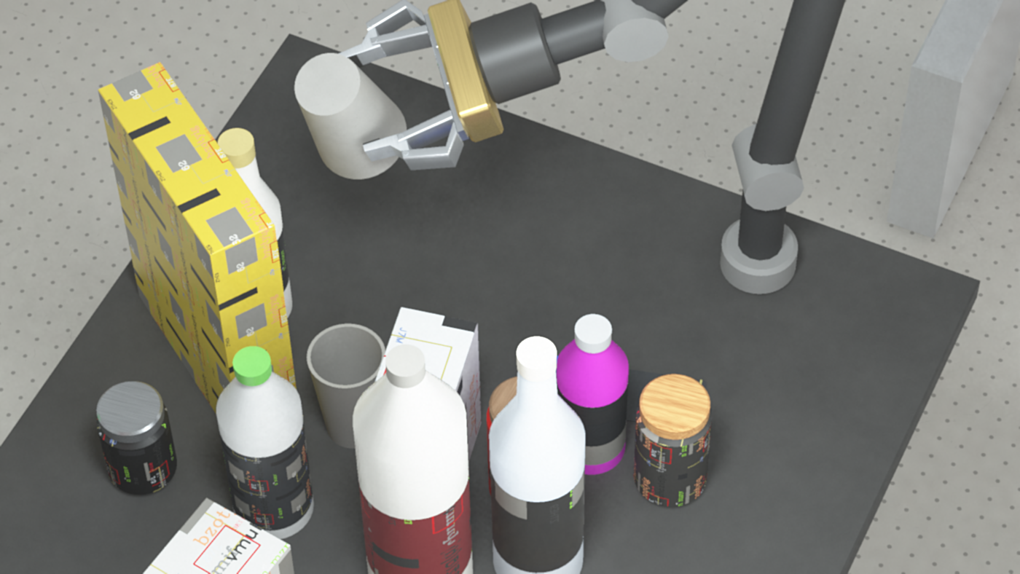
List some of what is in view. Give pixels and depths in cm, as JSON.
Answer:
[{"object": "cup", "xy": [343, 374], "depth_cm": 239.1}]

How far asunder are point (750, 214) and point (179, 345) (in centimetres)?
51.6

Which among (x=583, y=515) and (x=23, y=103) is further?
(x=23, y=103)

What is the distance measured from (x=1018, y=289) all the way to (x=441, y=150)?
163.2 cm

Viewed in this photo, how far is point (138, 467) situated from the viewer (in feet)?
7.650

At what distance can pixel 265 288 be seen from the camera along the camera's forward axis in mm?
2236

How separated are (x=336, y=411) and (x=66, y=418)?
254 mm

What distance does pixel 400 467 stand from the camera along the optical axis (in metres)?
2.113

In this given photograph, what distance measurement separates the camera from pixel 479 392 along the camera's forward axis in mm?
2373

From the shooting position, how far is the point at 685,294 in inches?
98.19

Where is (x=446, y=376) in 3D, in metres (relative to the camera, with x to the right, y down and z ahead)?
(-0.052, 0.074, 2.259)

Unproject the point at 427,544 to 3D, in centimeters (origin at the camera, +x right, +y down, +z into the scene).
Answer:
(-6.6, 20.6, 220.5)

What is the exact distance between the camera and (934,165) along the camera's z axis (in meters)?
3.598

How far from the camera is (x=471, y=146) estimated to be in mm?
2601

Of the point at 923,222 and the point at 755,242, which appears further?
the point at 923,222

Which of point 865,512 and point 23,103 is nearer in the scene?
point 865,512

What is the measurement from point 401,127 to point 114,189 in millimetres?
1564

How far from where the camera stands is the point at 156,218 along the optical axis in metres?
2.285
